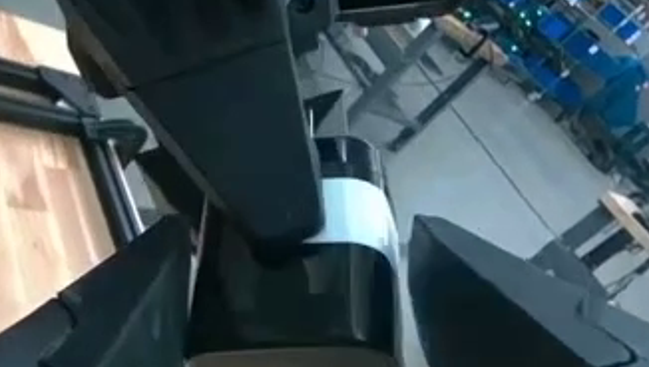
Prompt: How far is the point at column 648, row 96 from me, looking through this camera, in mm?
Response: 4924 millimetres.

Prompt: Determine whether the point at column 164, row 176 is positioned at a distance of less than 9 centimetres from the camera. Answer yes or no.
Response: No.

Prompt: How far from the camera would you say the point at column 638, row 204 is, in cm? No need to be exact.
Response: 293 centimetres.

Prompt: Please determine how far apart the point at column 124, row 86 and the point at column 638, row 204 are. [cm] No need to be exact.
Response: 313 centimetres.

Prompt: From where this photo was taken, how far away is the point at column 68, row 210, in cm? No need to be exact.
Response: 56 centimetres.

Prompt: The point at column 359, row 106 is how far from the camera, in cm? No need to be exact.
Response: 356 centimetres.

